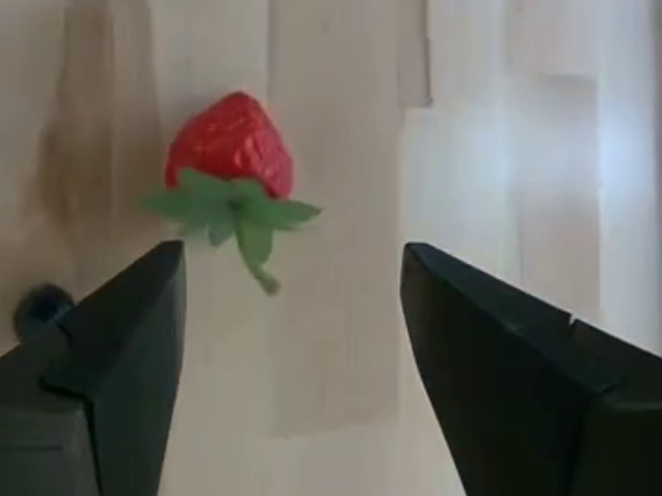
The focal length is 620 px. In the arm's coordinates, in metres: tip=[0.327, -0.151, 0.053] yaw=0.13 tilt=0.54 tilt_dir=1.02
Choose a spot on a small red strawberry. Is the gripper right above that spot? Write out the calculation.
Small red strawberry: at (227, 193)
Going straight down, the gripper lands at: (218, 246)
Gap right in the picture ≈ -0.004 m
Gap up in the picture ≈ 0.014 m
Picture right, in the arm's axes = (cos(yaw), sin(yaw)) = (cos(0.13), sin(0.13)) = (0.992, 0.130)
Picture up, in the arm's axes = (-sin(yaw), cos(yaw)) = (-0.130, 0.992)
Move = gap right × picture right + gap up × picture up = -0.004 × (0.992, 0.130) + 0.014 × (-0.130, 0.992) = (-0.006, 0.013) m
Goal = tip + move = (0.327, -0.151) + (-0.006, 0.013) = (0.321, -0.138) m
Distance to move = √((-0.006)² + 0.013²) = 0.014 m
Lined up (within 0.02 m)? 0.014 < 0.02, so yes
